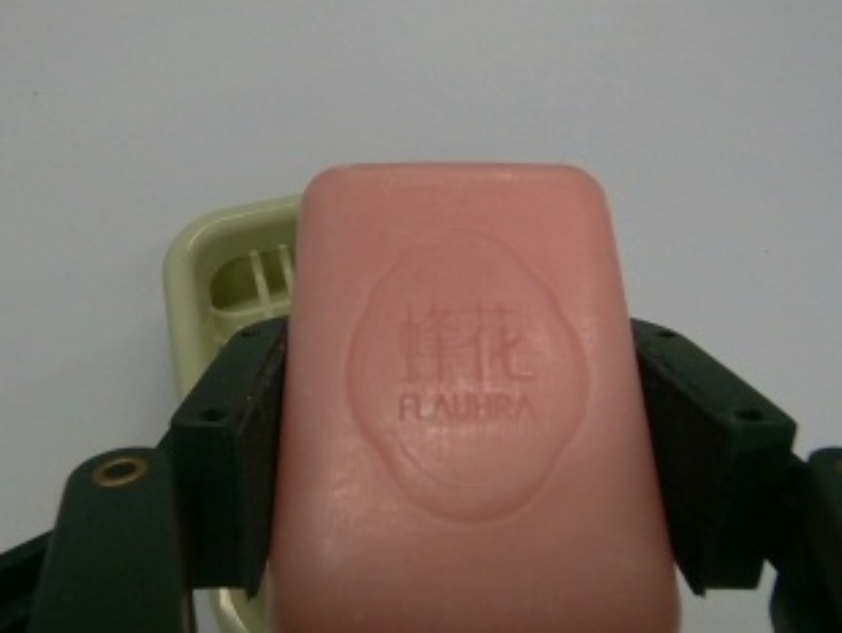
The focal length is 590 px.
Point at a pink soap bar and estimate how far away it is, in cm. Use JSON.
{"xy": [471, 536], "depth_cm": 6.7}
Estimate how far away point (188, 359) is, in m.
0.147
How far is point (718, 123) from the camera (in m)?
0.243
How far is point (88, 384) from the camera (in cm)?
17.5
